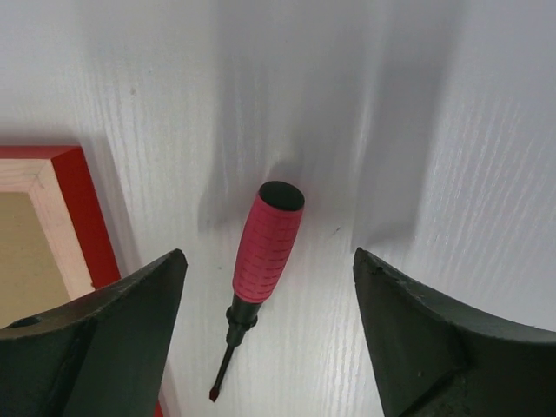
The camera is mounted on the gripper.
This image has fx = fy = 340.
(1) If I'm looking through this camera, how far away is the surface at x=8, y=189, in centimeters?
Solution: It's 14.5 centimeters away.
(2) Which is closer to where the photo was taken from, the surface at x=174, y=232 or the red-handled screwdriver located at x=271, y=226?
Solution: The red-handled screwdriver located at x=271, y=226 is the nearer one.
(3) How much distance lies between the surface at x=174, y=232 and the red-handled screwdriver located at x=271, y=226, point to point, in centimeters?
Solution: It's about 5.7 centimeters.
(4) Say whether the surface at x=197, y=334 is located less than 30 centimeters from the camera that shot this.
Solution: yes
